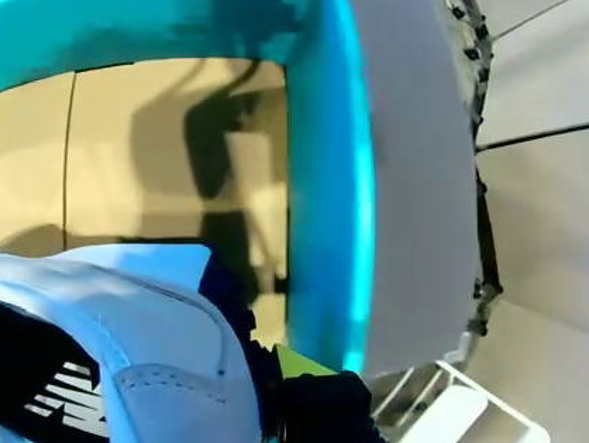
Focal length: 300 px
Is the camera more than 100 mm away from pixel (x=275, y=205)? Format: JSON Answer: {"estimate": true}
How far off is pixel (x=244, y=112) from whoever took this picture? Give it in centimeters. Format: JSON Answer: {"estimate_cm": 25.5}
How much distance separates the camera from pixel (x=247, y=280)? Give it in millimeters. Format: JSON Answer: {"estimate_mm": 258}
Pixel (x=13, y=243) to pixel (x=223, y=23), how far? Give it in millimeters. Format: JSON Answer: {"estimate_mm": 294}
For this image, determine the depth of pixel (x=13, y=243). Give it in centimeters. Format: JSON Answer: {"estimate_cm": 20.2}
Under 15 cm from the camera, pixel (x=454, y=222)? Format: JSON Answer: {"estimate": false}
